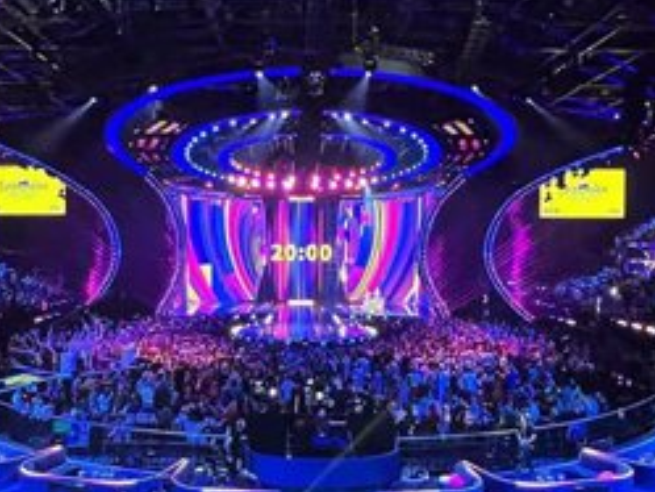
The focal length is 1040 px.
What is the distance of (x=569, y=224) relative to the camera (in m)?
37.1

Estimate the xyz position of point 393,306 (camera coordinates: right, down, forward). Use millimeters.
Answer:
(2170, 2042, 34389)

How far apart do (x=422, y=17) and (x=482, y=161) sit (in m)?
8.63

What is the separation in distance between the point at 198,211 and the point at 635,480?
22915mm

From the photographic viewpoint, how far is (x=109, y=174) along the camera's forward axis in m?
31.5

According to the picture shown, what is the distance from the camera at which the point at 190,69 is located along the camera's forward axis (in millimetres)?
22711

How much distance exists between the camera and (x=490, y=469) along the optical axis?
13.6m

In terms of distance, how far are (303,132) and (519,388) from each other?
37.0ft

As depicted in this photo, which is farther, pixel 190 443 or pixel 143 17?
pixel 143 17

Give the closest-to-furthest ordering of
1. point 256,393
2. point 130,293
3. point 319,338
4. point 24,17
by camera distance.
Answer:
point 256,393 < point 24,17 < point 319,338 < point 130,293

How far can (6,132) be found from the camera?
31.2 meters

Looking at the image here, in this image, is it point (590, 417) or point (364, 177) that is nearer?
point (590, 417)

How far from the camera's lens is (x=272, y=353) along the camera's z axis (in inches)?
820

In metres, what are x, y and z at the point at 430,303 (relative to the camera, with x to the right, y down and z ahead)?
(3.28, 1.90, 33.34)

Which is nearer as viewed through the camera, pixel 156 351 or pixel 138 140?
pixel 156 351

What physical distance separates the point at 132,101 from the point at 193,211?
10024 millimetres

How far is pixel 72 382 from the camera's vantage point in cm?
1690

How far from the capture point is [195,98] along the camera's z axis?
26.1 meters

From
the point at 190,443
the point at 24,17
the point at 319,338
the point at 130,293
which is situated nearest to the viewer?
the point at 190,443

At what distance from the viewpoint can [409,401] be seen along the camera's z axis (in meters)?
16.0

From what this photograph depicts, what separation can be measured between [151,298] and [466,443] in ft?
67.5

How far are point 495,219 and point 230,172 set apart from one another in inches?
332

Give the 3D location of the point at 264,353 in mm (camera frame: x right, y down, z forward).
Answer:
(-1281, 2199, 20898)
